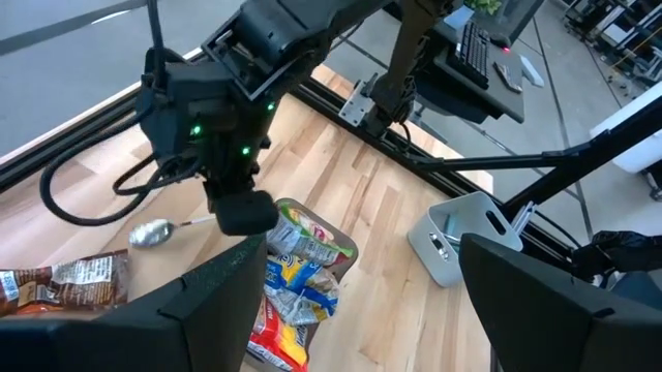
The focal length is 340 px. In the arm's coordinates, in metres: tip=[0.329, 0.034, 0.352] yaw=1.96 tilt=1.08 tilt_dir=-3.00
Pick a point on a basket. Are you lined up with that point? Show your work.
Basket: at (295, 279)
Going straight down, the gripper lands: below the picture
Gap right in the picture ≈ 0.058 m
Gap up in the picture ≈ 0.102 m
Picture right, in the arm's axes = (cos(yaw), sin(yaw)) = (cos(1.96), sin(1.96)) = (-0.379, 0.925)
Picture up, in the arm's axes = (-sin(yaw), cos(yaw)) = (-0.925, -0.379)
Move = gap right × picture right + gap up × picture up = 0.058 × (-0.379, 0.925) + 0.102 × (-0.925, -0.379) = (-0.116, 0.015) m
New position = tip + move = (0.329, 0.034) + (-0.116, 0.015) = (0.213, 0.049) m
Distance to move = √((-0.116)² + 0.015²) = 0.117 m
Lined up (within 0.02 m)? 0.117 ≥ 0.02, so no
